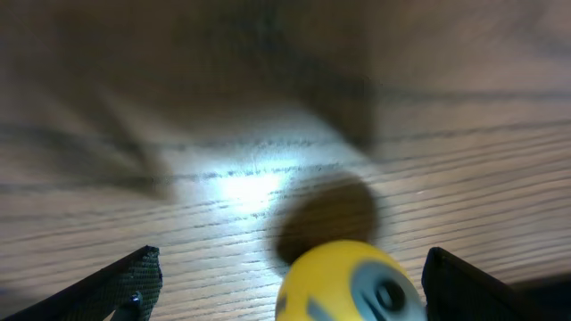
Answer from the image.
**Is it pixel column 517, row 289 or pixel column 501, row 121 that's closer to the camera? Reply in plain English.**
Pixel column 501, row 121 is closest.

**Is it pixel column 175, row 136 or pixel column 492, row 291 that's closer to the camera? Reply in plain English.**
Pixel column 492, row 291 is closest.

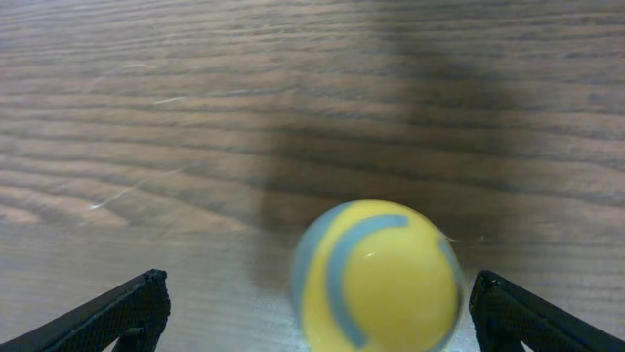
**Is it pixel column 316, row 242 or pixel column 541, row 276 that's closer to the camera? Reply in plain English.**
Pixel column 316, row 242 is closest.

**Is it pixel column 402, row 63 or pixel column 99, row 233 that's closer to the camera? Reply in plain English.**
Pixel column 402, row 63 is closest.

